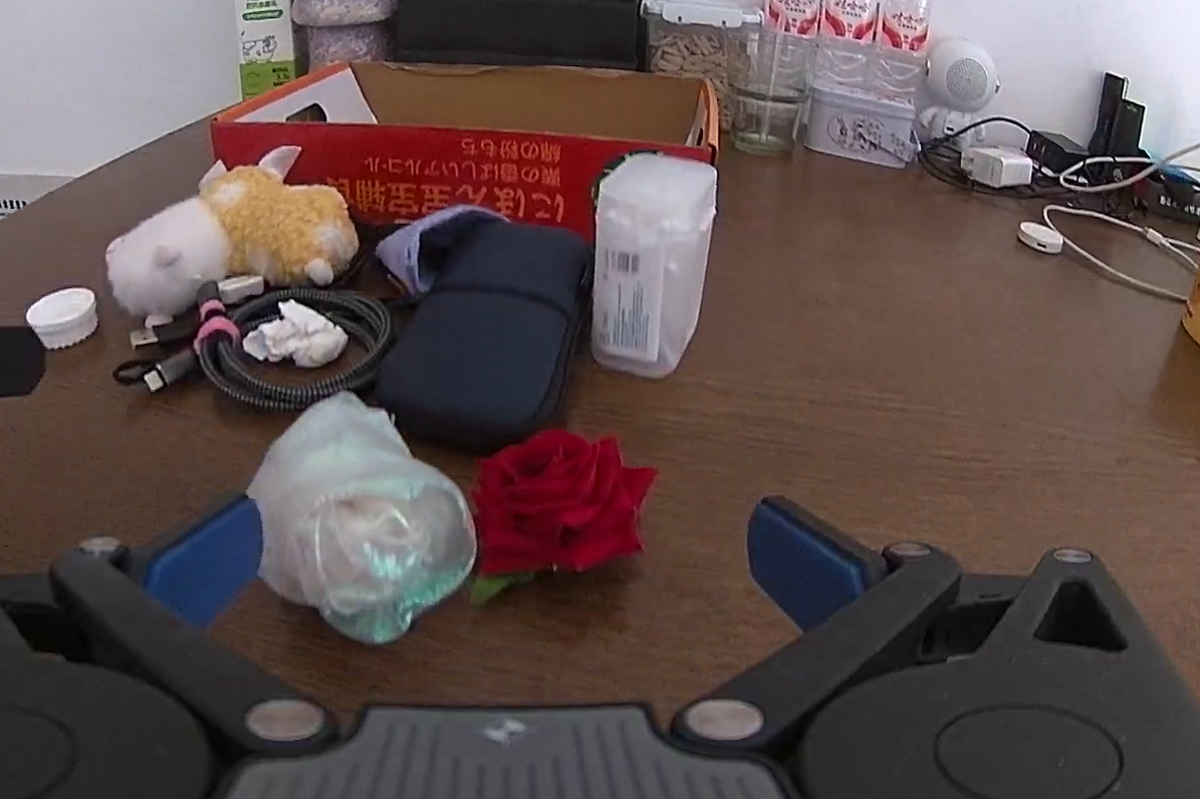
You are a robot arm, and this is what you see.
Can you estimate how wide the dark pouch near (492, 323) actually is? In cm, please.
About 6.9 cm.
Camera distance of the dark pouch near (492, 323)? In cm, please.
About 30.4 cm.
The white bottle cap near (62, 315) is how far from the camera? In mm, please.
About 343 mm.
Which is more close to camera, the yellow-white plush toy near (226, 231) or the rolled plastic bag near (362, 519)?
The rolled plastic bag.
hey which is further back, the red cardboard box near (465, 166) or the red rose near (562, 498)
The red cardboard box.
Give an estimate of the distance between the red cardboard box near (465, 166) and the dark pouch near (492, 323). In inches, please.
About 6.4 in.
